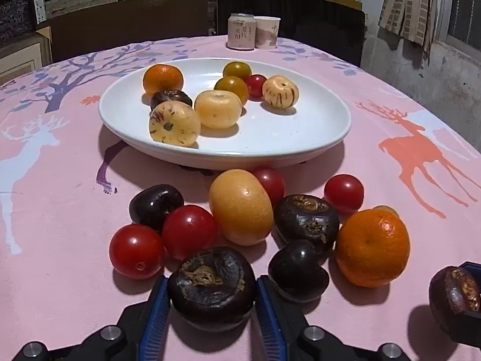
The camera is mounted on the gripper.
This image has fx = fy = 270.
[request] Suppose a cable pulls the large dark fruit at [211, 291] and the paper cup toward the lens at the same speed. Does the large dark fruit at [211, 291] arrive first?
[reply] yes
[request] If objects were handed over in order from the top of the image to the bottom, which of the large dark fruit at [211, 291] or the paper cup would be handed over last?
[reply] the large dark fruit
